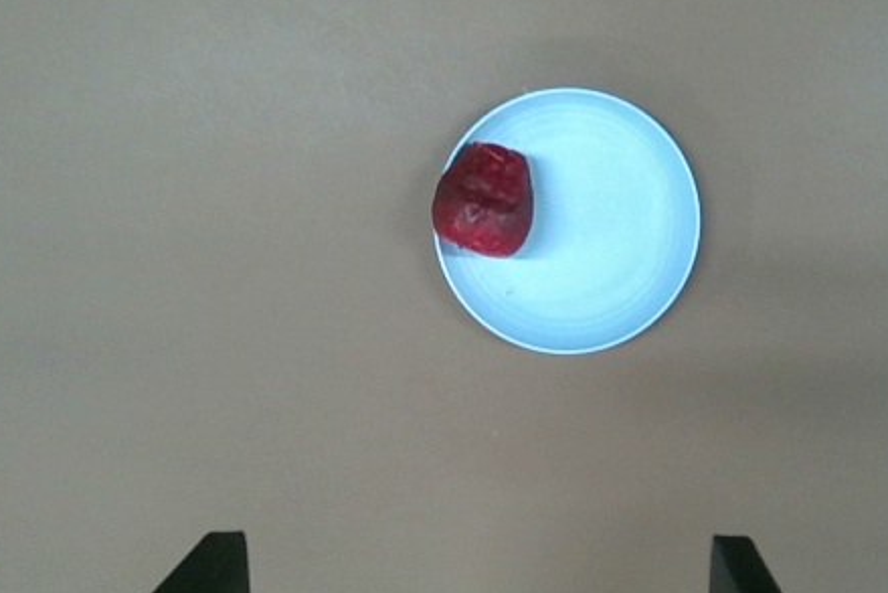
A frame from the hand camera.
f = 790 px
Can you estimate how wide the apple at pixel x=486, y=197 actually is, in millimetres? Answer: 70 mm.
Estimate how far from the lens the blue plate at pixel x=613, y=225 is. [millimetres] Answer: 598 mm.
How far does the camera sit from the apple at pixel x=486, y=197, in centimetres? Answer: 54.2 cm.
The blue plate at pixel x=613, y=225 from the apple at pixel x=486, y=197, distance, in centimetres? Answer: 11.1 cm.
